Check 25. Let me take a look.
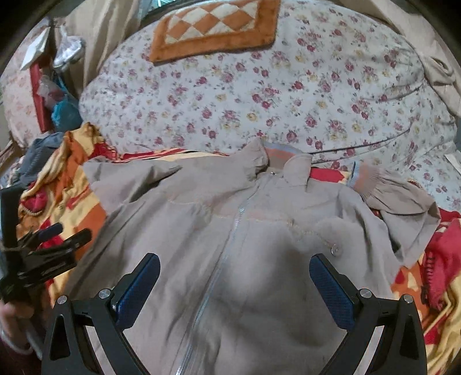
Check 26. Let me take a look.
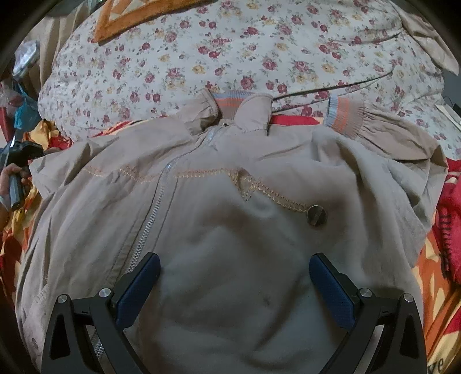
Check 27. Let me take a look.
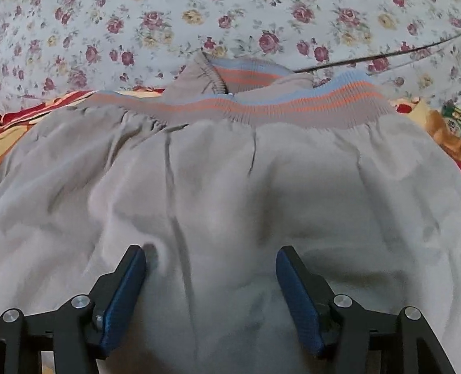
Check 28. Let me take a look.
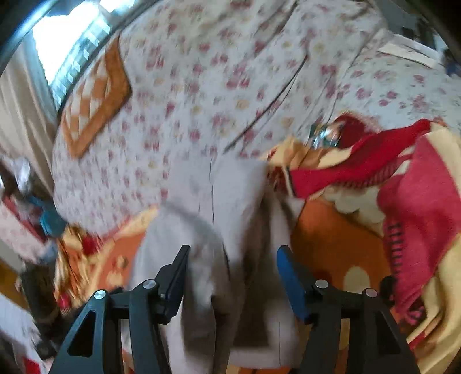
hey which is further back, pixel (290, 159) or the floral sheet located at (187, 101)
floral sheet located at (187, 101)
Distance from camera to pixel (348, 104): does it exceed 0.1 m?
yes
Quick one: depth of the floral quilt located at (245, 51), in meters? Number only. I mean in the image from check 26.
0.257
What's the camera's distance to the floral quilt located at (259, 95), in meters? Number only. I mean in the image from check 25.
0.378
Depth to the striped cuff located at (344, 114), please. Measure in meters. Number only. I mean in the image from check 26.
0.177
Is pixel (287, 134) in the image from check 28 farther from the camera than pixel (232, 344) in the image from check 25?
yes
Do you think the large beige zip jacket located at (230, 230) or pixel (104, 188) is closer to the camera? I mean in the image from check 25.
large beige zip jacket located at (230, 230)
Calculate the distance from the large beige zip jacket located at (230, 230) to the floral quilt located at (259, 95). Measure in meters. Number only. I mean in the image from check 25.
0.344
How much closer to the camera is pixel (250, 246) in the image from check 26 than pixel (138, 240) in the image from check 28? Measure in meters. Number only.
0.307
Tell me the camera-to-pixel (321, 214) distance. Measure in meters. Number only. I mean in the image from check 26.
0.109
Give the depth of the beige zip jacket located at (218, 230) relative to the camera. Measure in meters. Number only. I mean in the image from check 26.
0.114
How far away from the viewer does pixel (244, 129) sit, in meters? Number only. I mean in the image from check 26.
0.222
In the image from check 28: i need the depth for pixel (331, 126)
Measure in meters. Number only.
0.257
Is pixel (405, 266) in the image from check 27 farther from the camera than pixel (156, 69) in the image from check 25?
no
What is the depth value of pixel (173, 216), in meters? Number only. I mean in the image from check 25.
0.246
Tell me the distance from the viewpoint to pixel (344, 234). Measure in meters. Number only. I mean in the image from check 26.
0.099
